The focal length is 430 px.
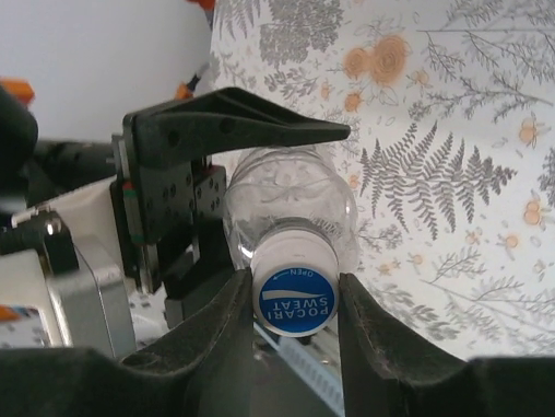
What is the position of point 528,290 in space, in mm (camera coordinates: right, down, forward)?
(186, 61, 305)

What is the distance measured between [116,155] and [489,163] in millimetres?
271

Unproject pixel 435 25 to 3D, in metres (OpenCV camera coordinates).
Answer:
(0.134, -0.155, 0.360)

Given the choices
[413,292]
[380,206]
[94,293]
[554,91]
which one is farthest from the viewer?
[380,206]

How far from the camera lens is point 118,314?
0.16 meters

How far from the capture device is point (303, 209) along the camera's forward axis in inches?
6.99

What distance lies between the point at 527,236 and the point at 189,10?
2.054 ft

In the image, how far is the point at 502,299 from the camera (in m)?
0.32

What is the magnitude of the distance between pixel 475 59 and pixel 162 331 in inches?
15.43

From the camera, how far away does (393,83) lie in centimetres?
39.9

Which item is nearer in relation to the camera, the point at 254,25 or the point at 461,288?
the point at 461,288

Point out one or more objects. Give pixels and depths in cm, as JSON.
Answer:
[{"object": "bottle cap", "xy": [295, 291], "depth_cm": 11.9}]

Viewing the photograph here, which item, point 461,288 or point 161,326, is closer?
point 461,288

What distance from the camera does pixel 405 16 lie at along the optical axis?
384 mm

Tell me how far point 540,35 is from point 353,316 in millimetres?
293

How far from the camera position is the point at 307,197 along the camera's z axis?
0.18 meters

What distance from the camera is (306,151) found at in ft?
0.72

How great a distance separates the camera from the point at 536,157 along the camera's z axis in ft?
0.97
